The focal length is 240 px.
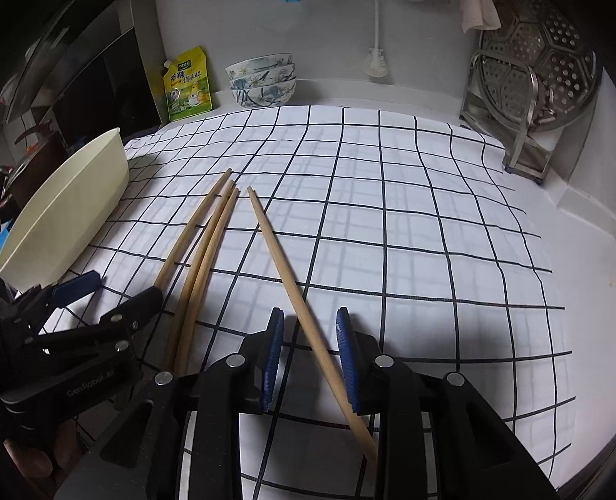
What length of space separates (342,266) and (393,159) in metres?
0.156

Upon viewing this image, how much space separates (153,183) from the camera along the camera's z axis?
241 mm

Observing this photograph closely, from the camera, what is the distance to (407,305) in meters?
0.131

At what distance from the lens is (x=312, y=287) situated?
144mm

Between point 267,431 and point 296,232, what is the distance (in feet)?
0.433

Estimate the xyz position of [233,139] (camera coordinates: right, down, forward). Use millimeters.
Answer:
(-104, -169, 283)

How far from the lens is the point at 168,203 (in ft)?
0.691

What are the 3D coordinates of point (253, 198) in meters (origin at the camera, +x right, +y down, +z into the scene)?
(-0.048, -0.055, 0.196)

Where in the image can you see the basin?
(69, 215)

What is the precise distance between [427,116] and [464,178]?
0.230 meters

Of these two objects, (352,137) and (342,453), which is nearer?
(342,453)

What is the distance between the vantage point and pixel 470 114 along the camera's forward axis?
1.024ft

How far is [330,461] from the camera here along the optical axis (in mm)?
83

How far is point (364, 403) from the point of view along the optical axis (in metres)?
0.065

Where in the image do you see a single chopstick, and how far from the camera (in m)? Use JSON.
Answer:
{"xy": [285, 269], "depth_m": 0.149}

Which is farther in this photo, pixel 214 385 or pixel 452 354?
pixel 452 354

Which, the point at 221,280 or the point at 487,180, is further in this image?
the point at 487,180

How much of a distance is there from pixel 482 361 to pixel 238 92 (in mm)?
449

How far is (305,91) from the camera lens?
0.392m
